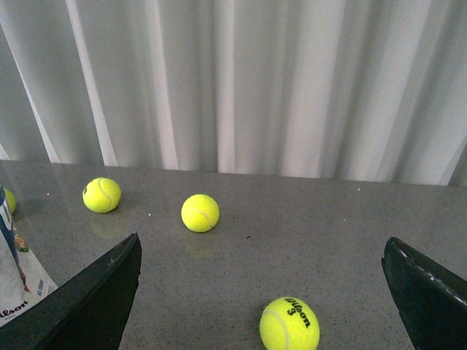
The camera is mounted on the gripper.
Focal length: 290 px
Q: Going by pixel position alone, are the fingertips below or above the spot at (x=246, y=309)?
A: above
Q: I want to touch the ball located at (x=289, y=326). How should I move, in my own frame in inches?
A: 2.0 in to the right, 8.8 in down, 4.5 in forward
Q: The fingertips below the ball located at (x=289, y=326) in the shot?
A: no
